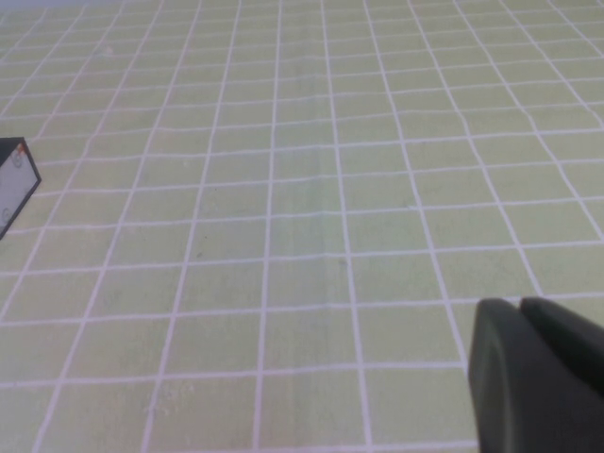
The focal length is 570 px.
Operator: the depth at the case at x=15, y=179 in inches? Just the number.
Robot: 15.5
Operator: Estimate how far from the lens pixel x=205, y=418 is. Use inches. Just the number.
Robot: 10.6
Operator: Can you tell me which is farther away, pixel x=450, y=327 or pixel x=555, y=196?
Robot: pixel x=555, y=196
